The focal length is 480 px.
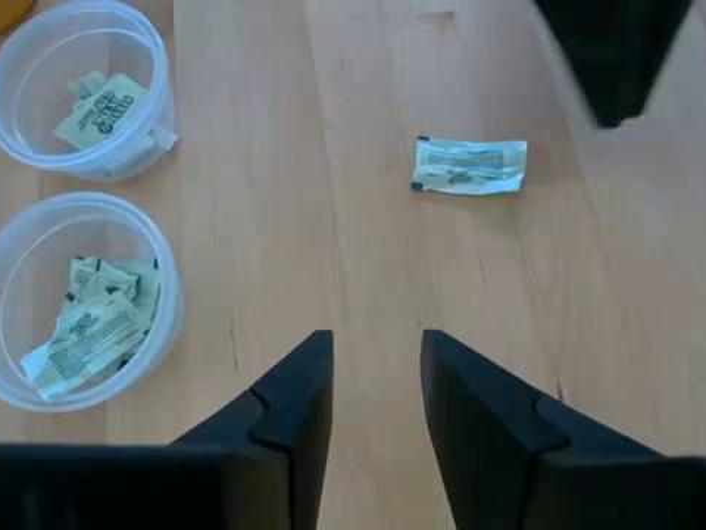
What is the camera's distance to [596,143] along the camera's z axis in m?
0.284

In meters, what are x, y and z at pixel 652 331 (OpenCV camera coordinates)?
(0.152, 0.034, 0.253)

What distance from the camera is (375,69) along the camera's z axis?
306 millimetres

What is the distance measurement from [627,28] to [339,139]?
15.2 centimetres

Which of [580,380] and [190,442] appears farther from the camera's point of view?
[580,380]

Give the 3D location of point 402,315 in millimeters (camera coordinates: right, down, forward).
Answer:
(26, 28, 260)

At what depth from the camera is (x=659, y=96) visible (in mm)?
290

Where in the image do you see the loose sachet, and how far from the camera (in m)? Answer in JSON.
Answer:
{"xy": [469, 164], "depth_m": 0.275}

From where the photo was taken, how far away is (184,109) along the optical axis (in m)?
0.303

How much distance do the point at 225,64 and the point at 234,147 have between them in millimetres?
64

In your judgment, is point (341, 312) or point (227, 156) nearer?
point (341, 312)

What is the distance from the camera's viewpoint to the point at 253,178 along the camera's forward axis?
288 mm

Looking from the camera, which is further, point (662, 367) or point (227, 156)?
point (227, 156)

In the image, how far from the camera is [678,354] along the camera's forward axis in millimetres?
250

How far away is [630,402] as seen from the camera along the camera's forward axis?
244mm

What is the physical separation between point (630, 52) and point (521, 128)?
2.99 inches

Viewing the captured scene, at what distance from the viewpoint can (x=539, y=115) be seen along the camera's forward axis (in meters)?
0.291

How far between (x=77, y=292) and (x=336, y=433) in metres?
0.162
